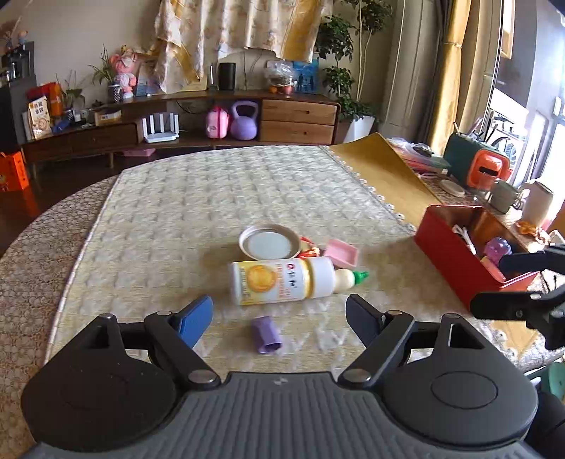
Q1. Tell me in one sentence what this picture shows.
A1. A black gripper is open over a quilted mat with a few small objects on it, in a room with a wooden cabinet, plants and curtains.

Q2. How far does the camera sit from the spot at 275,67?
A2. 1.52m.

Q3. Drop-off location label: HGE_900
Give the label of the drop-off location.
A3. HGE_900

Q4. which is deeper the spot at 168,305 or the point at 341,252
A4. The point at 341,252.

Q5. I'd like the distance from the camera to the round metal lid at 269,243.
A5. 0.33m.

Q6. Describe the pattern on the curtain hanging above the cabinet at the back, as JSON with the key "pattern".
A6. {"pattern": "floral"}

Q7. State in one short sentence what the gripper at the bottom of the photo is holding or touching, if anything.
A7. The gripper isn't holding anything.

